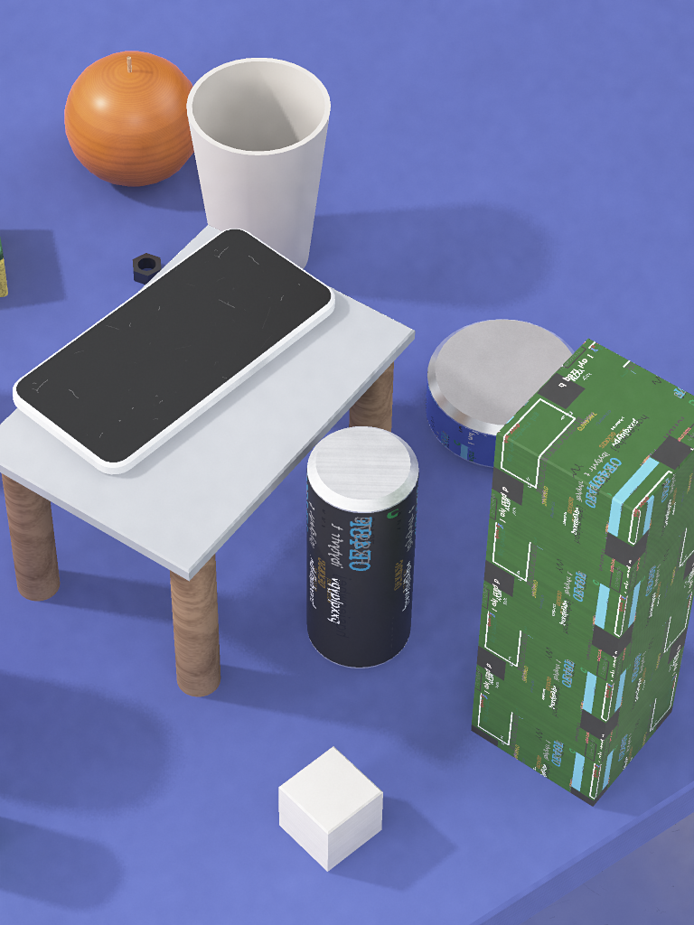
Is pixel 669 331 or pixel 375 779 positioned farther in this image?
pixel 669 331

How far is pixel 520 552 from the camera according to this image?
3.841 ft

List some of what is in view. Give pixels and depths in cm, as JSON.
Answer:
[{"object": "nut", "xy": [145, 263], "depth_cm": 150.0}, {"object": "box", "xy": [587, 571], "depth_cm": 114.7}]

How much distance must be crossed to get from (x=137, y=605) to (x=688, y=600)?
0.293 metres

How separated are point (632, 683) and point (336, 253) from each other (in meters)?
0.394

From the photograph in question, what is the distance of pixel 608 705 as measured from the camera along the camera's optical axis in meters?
1.204

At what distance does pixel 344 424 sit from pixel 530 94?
29.2 centimetres

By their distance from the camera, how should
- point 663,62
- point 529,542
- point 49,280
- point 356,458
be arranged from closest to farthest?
point 529,542
point 356,458
point 49,280
point 663,62

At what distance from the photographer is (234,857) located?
49.25 inches

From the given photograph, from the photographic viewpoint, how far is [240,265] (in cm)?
132.9

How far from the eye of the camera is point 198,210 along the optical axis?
5.032 feet

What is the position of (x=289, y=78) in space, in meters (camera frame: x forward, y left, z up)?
(1.450, 0.032, 0.214)

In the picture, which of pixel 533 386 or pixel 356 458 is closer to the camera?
pixel 356 458

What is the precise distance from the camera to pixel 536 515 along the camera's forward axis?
1.145 meters

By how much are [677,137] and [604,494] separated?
528 mm

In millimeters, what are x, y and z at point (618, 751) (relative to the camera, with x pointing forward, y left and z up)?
(1259, -131, -139)

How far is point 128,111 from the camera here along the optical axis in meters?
1.490

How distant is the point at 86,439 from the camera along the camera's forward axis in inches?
49.33
